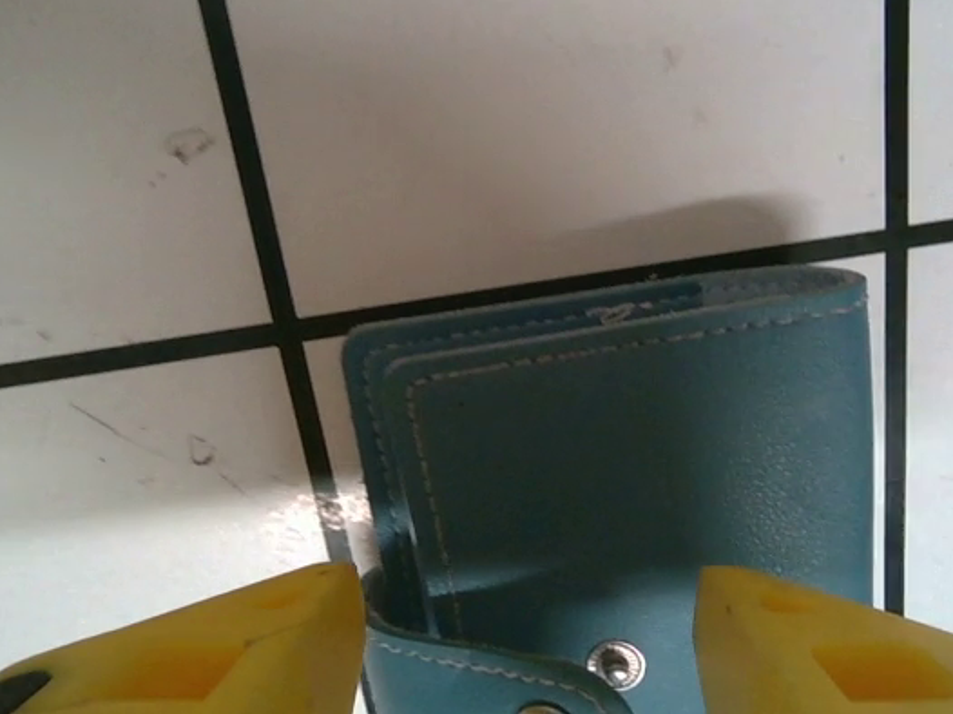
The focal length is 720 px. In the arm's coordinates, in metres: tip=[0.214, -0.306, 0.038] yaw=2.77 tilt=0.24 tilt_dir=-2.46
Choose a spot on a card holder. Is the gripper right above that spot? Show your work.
Card holder: pixel (577, 450)
Where the gripper would land: (520, 559)
Error right in the picture ≈ 0.008 m
Error up in the picture ≈ 0.016 m
Picture right, in the arm's axes = (cos(yaw), sin(yaw)) = (cos(2.77), sin(2.77)) = (-0.932, 0.363)
Picture up, in the arm's axes = (-sin(yaw), cos(yaw)) = (-0.363, -0.932)
Move = error right * picture right + error up * picture up = 0.008 * (-0.932, 0.363) + 0.016 * (-0.363, -0.932) = (-0.013, -0.012) m
Target = tip + move = (0.214, -0.306) + (-0.013, -0.012) = (0.201, -0.318) m
Length of the move = sqrt((-0.013)^2 + (-0.012)^2) = 0.018 m
Lined up (within 0.02 m)? 0.018 < 0.02, so yes
